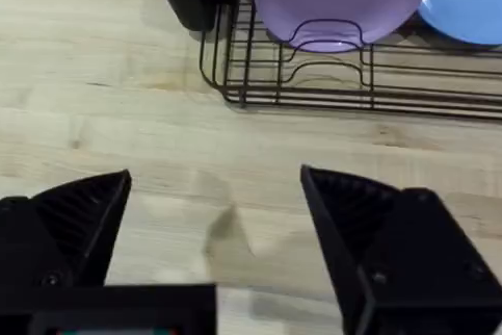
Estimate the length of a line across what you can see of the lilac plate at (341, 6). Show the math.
Physical size ≈ 17.2 cm
Edges: (257, 6), (417, 6)
Size in pixels = 417 - 257 = 160 px
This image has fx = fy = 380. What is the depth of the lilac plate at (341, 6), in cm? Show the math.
Depth = focal length × physical size / size in pixels = 380 × 17.2 / 160 = 40.9 cm
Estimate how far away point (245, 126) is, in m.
0.469
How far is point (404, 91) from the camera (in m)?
0.460
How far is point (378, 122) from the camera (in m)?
0.453
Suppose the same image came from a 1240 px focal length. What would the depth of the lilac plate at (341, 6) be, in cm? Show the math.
Depth = focal length × physical size / size in pixels = 1240 × 17.2 / 160 = 133.3 cm
